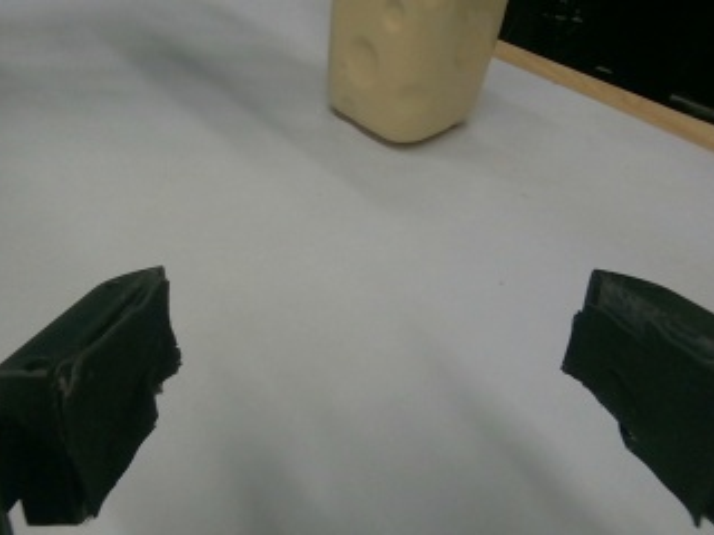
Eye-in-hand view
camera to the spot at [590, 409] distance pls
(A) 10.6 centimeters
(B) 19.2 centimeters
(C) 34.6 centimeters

(B)

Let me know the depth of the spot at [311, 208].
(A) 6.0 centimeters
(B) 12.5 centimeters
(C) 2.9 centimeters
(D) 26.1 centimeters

(D)

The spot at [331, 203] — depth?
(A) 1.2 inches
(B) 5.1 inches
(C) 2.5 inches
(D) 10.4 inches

(D)

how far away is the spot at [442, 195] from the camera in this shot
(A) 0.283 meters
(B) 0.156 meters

(A)

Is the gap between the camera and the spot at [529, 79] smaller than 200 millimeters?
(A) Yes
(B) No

(B)

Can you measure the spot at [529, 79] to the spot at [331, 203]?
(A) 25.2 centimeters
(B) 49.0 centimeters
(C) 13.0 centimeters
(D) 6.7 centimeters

(A)

